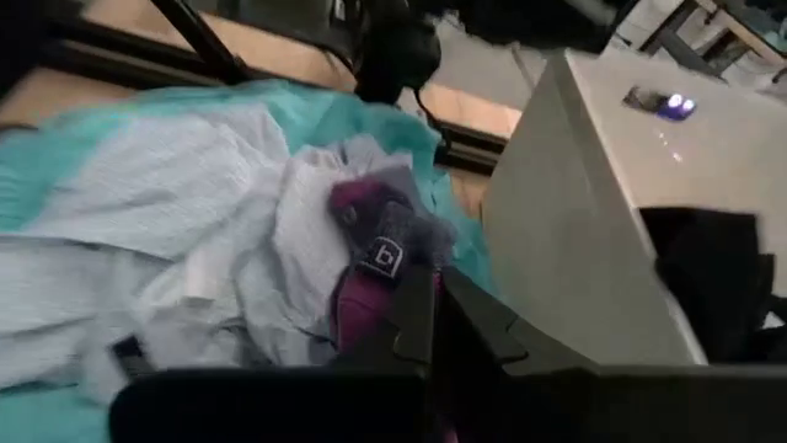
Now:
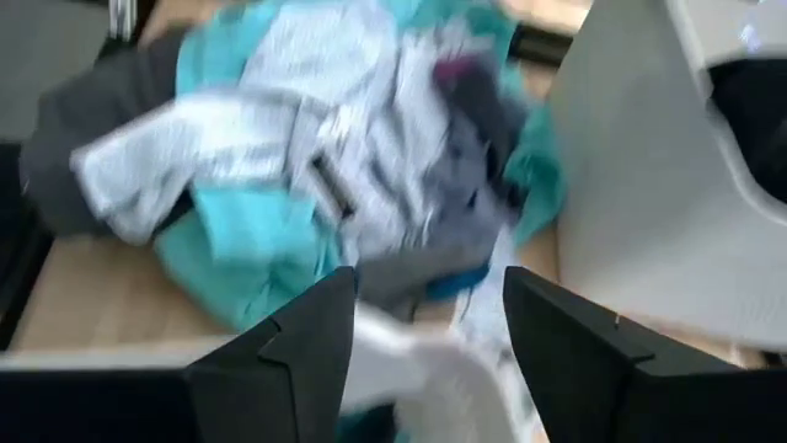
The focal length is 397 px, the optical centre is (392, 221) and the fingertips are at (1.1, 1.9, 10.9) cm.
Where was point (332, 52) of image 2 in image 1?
[188, 178]
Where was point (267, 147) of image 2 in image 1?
[62, 322]
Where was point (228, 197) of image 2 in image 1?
out of view
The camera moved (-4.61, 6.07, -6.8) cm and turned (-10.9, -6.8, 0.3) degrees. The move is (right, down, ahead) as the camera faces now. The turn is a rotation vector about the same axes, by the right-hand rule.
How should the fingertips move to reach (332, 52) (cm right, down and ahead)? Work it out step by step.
Match in image 1: (188, 178)
Lens distortion: small
Without the rotation = (188, 178) rotated by (10.9, 6.8, -0.3) degrees = (238, 104)
Shift in x = 238 - 332 = -94 px
Pixels from centre = 238 - 392 = -154 px
Depth = (focal length · move right - pixels from centre · move ahead) / shift = (397 · (-4.61) - (-154) · (-6.8)) / (-94) = (-1830.17 - 1047.2) / (-94) = -2877.37 / (-94) = 30.6 cm
Right of the camera = (x - centre x) · depth / focal length = (332 - 392) · 30.6 / 397 = -4.6 cm
Down from the camera = (y - centre y) · depth / focal length = (52 - 221) · 30.6 / 397 = -13.0 cm
From the fingertips = (right, down, depth) - fingertips = (-4.6, -13.0, 30.6) - (1.1, 1.9, 10.9) = (-5.7, -14.9, 19.7) cm
Between the fingers? no
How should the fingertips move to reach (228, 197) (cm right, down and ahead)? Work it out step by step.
Match in image 1: out of view, so can't triangulate
Depth by eye ≈ 24.1 cm
Right of the camera = (x - centre x) · depth / focal length = (228 - 392) · 24.1 / 397 = -10.0 cm
Down from the camera = (y - centre y) · depth / focal length = (197 - 221) · 24.1 / 397 = -1.5 cm
From the fingertips = (right, down, depth) - fingertips = (-10.0, -1.5, 24.1) - (1.1, 1.9, 10.9) = (-11.1, -3.4, 13.2) cm
Between the fingers? no
